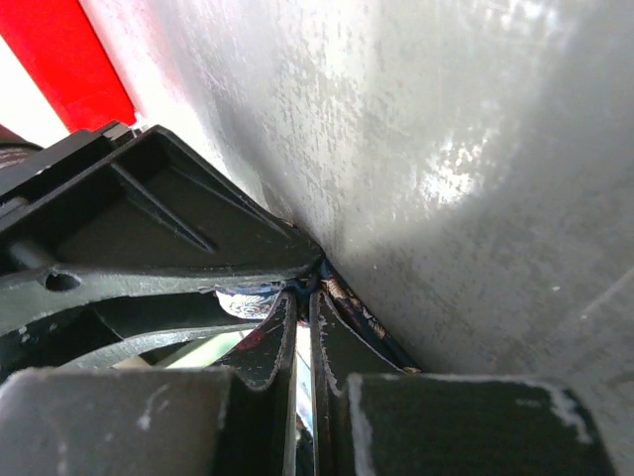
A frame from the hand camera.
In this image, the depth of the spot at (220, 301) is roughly 14.7 cm.
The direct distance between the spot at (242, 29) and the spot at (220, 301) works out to 9.3 cm.
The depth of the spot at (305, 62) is 8.0 cm.
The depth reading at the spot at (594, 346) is 5.4 cm.
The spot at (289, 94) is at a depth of 9.4 cm.
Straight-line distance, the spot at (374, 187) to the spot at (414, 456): 6.0 cm.
